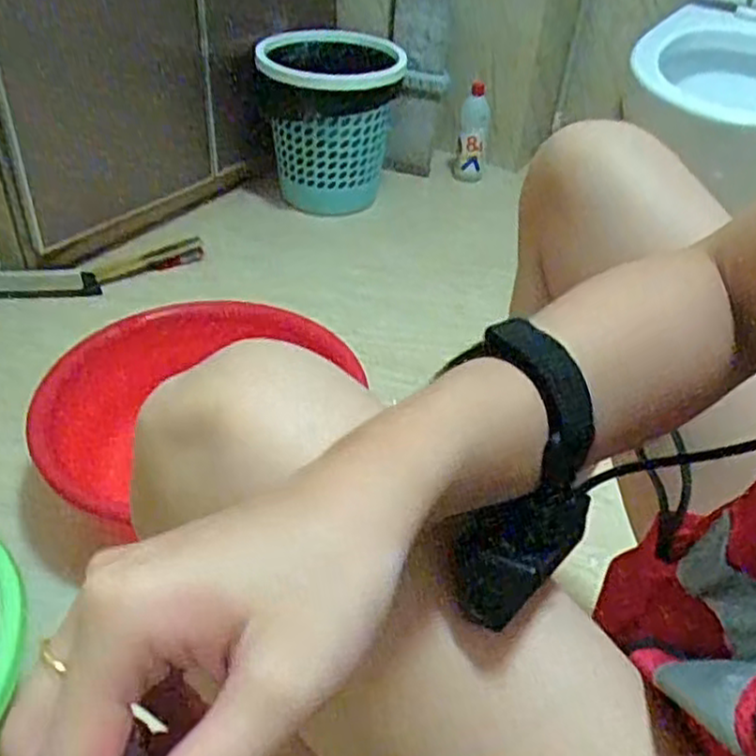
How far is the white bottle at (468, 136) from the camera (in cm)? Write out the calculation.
Opposite edges: (481, 81), (466, 181)
Real span ≈ 21.1 cm
Span in pixels = sqrt((481 - 466)^2 + (181 - 81)^2) = 101 px
Focal length ≈ 740 px
Depth = focal length * real span / span in pixels = 740 * 21.1 / 101 = 154.6 cm
